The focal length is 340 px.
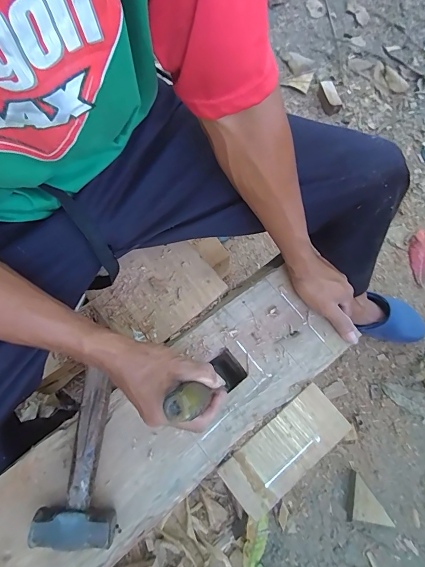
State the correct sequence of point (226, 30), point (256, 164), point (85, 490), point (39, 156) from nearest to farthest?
point (226, 30)
point (39, 156)
point (256, 164)
point (85, 490)

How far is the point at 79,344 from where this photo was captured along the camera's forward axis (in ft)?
1.123

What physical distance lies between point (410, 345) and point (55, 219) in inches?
32.94

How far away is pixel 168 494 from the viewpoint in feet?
1.381

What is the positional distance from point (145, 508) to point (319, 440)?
0.765 feet

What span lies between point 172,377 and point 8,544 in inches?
11.34

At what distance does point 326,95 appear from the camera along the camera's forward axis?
3.382ft

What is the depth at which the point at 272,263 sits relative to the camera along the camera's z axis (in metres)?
0.532

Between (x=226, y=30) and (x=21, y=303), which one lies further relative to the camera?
(x=21, y=303)

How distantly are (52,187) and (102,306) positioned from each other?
0.185 meters

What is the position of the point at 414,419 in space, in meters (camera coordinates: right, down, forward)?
(0.471, 0.315, 0.798)

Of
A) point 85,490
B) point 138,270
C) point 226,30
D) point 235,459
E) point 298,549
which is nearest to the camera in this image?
point 226,30

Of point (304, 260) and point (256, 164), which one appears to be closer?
point (256, 164)

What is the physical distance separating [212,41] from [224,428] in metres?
0.416

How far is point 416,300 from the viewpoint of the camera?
34.64 inches

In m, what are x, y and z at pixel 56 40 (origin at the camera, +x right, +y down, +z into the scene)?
(-0.097, -0.150, 0.213)

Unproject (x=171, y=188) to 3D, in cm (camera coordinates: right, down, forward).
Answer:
(-5.3, -12.2, 44.3)

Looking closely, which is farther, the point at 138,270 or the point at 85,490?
the point at 138,270

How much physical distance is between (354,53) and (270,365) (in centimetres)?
115.8

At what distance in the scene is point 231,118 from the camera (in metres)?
0.322

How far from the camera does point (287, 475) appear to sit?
1.431ft

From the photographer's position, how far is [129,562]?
697 mm

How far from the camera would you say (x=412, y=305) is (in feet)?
2.878
